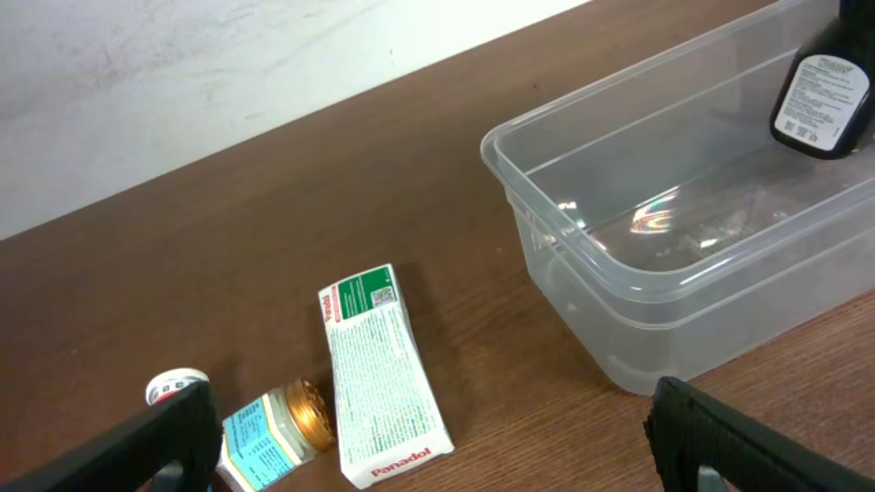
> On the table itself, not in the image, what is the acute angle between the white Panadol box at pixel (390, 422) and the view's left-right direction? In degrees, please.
~73°
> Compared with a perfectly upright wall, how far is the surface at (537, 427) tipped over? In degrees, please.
~90°
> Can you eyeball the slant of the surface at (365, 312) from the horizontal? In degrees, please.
~1°
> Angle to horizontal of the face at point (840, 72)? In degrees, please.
~85°
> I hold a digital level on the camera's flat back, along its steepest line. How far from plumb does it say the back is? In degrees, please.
~42°
